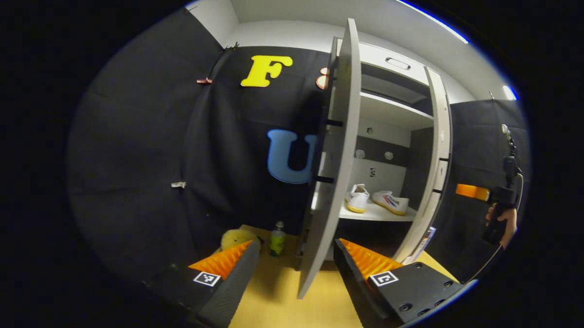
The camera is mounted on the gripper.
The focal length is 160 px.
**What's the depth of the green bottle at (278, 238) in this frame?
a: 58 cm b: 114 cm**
a

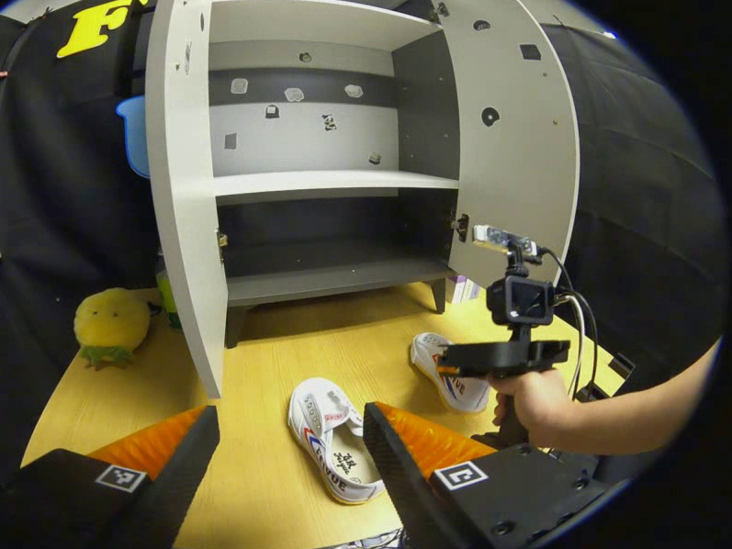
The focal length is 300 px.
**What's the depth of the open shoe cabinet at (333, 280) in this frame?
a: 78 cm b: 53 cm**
b

